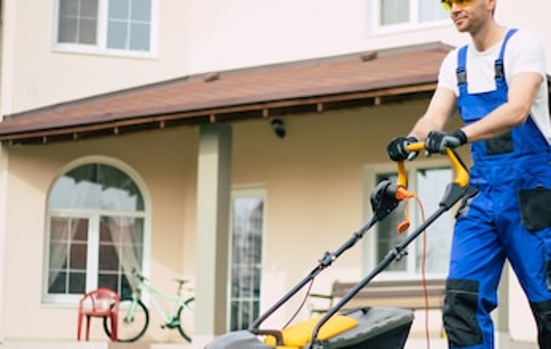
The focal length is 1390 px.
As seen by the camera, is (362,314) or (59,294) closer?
(362,314)

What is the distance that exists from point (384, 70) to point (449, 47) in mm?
1394

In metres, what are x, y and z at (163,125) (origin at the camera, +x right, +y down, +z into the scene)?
(-1.30, -0.57, 16.12)

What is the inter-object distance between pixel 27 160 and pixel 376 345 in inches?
482

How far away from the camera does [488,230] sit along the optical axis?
678cm

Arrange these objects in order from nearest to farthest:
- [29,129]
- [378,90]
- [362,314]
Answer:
[362,314], [378,90], [29,129]

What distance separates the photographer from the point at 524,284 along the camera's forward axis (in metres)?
6.75

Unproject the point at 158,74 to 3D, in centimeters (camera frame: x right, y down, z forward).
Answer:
(-157, -134, 1873)

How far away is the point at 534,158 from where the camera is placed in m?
6.71

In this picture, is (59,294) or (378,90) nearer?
(378,90)

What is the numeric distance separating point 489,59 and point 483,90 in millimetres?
153

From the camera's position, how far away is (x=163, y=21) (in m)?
18.8

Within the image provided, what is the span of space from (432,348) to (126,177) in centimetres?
561

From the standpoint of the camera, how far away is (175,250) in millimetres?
18617

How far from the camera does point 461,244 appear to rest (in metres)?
6.86

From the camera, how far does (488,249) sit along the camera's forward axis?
6.79 meters

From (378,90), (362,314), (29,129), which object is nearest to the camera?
(362,314)

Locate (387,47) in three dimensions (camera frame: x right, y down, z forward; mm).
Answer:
(1378, -1564, 17032)

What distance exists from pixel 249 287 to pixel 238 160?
1.69 meters

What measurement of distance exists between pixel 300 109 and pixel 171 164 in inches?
159

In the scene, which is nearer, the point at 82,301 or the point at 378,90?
the point at 378,90

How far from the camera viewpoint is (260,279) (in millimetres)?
18082

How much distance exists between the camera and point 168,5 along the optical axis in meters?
18.8
